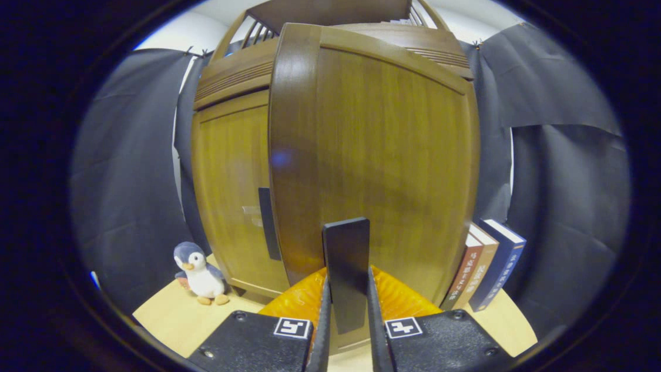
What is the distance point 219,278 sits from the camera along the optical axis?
0.44 meters

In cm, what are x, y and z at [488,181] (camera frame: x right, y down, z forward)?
(81.0, -3.9, 71.6)

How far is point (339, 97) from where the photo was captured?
0.13 m

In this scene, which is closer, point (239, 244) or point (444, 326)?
point (444, 326)

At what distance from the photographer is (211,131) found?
1.047 ft

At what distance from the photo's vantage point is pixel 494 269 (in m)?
0.27

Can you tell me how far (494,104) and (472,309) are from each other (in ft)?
3.67

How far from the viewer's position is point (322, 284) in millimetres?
113

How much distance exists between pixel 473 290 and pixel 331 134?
500 mm

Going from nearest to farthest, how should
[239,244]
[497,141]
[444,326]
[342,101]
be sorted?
[444,326] → [342,101] → [239,244] → [497,141]

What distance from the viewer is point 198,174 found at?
0.35 metres

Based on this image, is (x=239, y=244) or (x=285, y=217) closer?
(x=285, y=217)

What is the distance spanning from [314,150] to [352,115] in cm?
4.3

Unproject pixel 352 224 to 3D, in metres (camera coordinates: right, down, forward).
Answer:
(0.015, 0.031, 0.127)

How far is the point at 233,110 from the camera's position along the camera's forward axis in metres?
0.30

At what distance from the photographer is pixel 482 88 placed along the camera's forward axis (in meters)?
0.65

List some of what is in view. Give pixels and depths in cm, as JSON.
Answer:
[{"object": "flat dark upright handle bar", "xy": [345, 268], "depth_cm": 12.3}]

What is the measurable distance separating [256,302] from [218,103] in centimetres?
60.9
